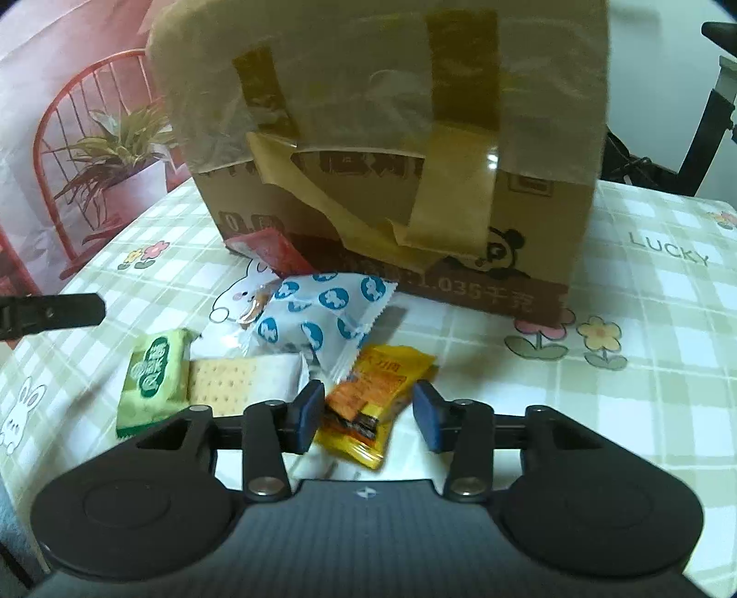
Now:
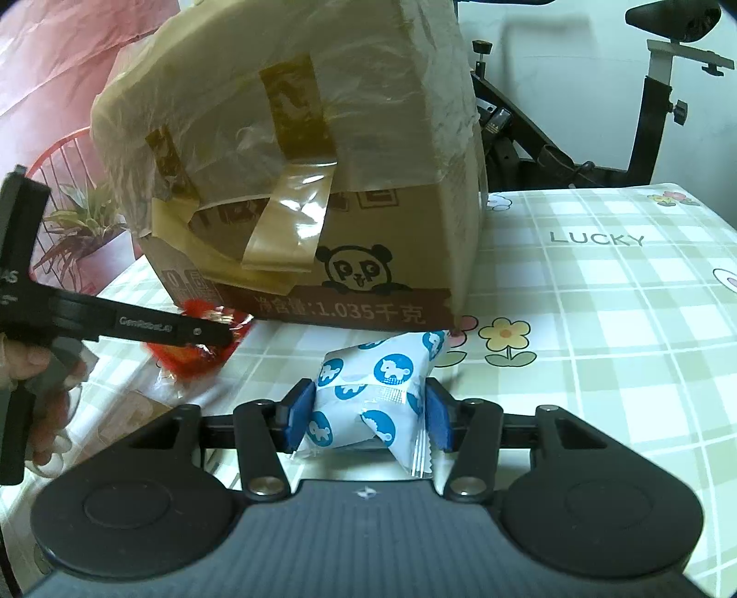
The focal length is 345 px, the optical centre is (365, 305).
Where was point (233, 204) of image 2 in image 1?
[345, 153]
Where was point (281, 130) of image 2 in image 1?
[439, 86]
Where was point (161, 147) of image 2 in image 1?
[254, 74]
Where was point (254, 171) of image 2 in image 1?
[386, 122]
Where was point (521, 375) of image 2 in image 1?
[615, 379]
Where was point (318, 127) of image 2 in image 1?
[489, 95]
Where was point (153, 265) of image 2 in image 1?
[208, 204]
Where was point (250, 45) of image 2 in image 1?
out of view
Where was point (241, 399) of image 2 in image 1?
[326, 372]
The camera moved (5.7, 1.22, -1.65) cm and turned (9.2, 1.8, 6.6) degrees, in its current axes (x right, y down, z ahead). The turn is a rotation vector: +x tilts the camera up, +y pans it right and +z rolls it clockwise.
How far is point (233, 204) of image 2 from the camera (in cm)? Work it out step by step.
Same point in image 1: (345, 153)
Lens distortion: too large to triangulate
Depth ≈ 19.1 cm
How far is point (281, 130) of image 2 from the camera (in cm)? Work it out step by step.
Same point in image 1: (439, 86)
Lens distortion: too large to triangulate
Depth ≈ 14.8 cm
